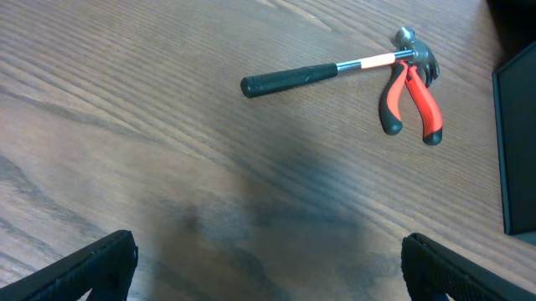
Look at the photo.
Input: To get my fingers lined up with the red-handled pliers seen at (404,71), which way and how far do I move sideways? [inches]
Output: Right 4.8 in.
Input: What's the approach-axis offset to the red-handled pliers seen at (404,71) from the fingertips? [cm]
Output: About 18.2 cm.
